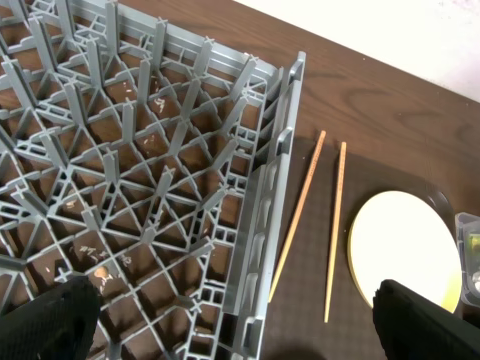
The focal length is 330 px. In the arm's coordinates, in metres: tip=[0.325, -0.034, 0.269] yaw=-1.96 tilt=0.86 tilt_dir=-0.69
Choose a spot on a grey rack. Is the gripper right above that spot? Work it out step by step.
Grey rack: at (60, 176)
Where the gripper would land: (147, 298)
Offset right in the image: about -0.101 m
Offset up in the image: about 0.116 m
Image right, in the arm's axes = (cos(yaw), sin(yaw)) = (cos(-1.96), sin(-1.96)) = (-0.379, -0.925)
Image up, in the arm's axes = (-sin(yaw), cos(yaw)) = (0.925, -0.379)
Move = offset right * image right + offset up * image up = -0.101 * (-0.379, -0.925) + 0.116 * (0.925, -0.379) = (0.146, 0.049) m
Target = tip + move = (0.325, -0.034) + (0.146, 0.049) = (0.471, 0.015) m
Distance to move = sqrt(0.146^2 + 0.049^2) = 0.154 m
Lined up (within 0.02 m)? 0.154 >= 0.02, so no
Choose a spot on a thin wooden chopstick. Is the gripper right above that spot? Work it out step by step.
Thin wooden chopstick: at (323, 134)
Where the gripper would land: (147, 298)
Offset right in the image: about 0.225 m
Offset up in the image: about 0.227 m
Image right, in the arm's axes = (cos(yaw), sin(yaw)) = (cos(-1.96), sin(-1.96)) = (-0.379, -0.925)
Image up, in the arm's axes = (-sin(yaw), cos(yaw)) = (0.925, -0.379)
Move = offset right * image right + offset up * image up = 0.225 * (-0.379, -0.925) + 0.227 * (0.925, -0.379) = (0.125, -0.294) m
Target = tip + move = (0.325, -0.034) + (0.125, -0.294) = (0.450, -0.328) m
Distance to move = sqrt(0.125^2 + (-0.294)^2) = 0.319 m
Lined up (within 0.02 m)? 0.319 >= 0.02, so no
